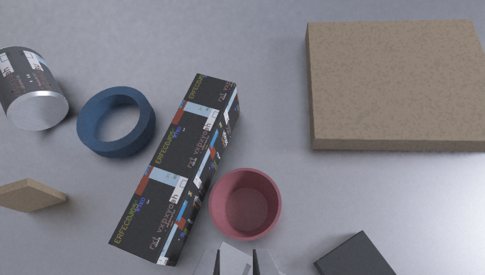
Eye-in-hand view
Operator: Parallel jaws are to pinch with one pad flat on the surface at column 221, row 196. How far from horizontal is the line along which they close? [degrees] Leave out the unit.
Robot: 20
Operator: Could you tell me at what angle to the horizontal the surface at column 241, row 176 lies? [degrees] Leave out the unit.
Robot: 71
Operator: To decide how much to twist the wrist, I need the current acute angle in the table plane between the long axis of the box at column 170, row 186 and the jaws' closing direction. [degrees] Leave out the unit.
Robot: 69
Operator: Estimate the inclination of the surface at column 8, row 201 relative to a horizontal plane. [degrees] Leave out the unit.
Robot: 90
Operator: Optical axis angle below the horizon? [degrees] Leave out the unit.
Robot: 64
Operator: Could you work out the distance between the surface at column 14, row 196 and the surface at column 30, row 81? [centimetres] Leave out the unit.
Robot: 15
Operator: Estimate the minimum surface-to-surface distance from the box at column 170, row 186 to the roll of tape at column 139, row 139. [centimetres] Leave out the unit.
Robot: 6
